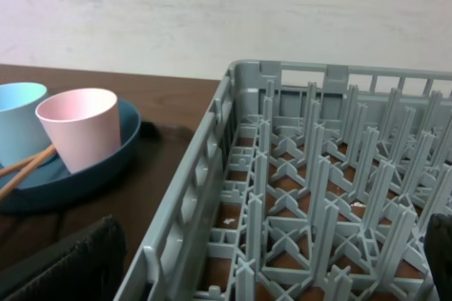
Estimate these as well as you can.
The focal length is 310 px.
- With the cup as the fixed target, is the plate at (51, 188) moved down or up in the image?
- Up.
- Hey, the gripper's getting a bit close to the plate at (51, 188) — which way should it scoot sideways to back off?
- Right.
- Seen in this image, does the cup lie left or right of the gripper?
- Left.
